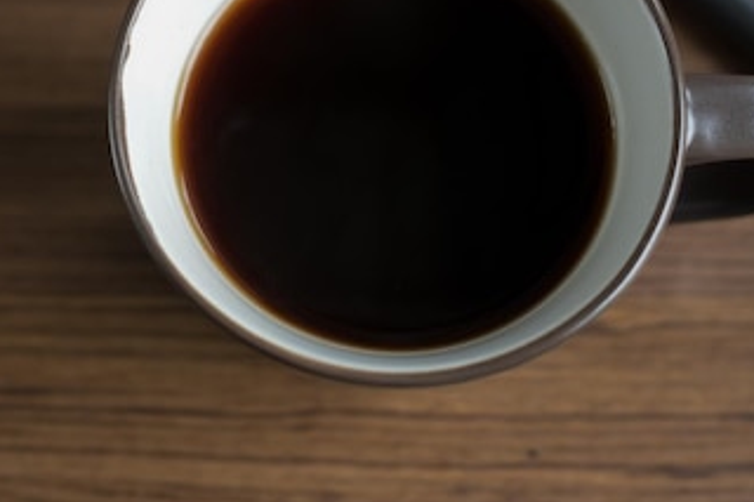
A straight line from the coffee mug rim seen at (397, 354) to the black coffee seen at (394, 140) would be 5.1 centimeters long.
Seen from the camera, the black coffee seen at (394, 140) lies at a depth of 33.5 centimeters.
Along the camera's viewing axis, the coffee mug rim seen at (397, 354) is 29.6 centimeters out.
